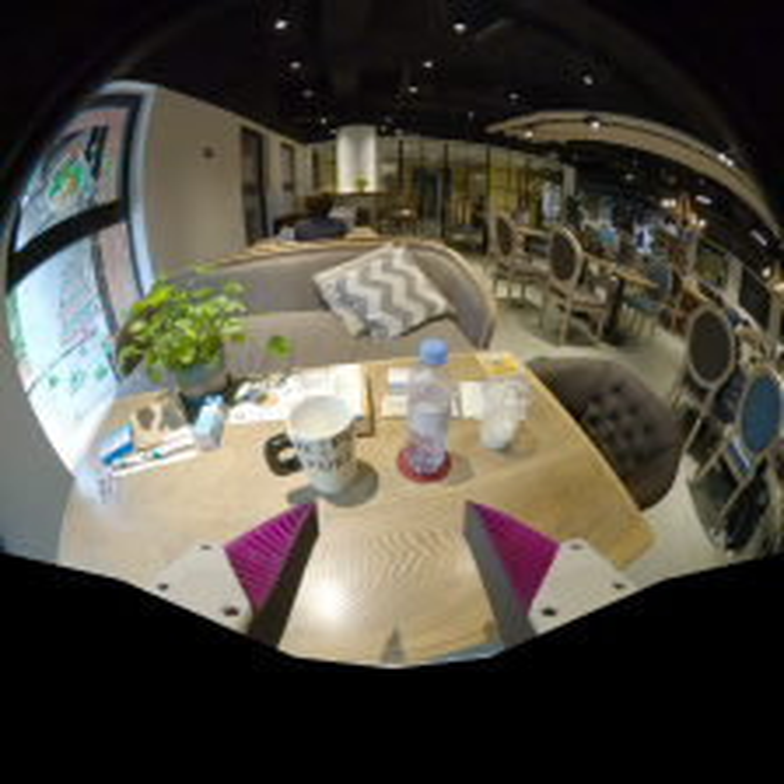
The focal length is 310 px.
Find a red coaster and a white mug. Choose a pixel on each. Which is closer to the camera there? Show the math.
Red coaster: at (404, 470), depth ~ 48.0 cm
White mug: at (323, 470), depth ~ 39.9 cm
Comparison: 39.9 < 48.0
Closer to the camera: white mug
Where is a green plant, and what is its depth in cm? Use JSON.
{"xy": [176, 330], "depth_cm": 47.0}
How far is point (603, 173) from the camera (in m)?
3.807
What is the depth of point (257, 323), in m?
1.409
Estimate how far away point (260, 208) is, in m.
3.442
